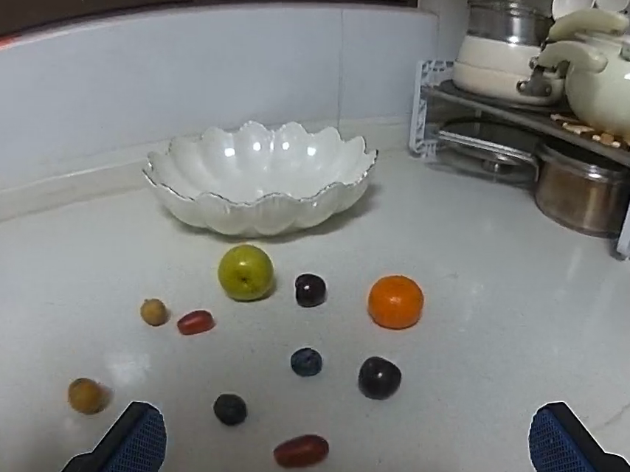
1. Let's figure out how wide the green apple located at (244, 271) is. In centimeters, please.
4.9 centimeters
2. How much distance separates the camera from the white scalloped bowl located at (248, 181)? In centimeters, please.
61.2 centimeters
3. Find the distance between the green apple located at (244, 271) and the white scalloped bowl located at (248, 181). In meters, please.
0.270 meters
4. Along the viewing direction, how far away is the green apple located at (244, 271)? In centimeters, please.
37.6 centimeters
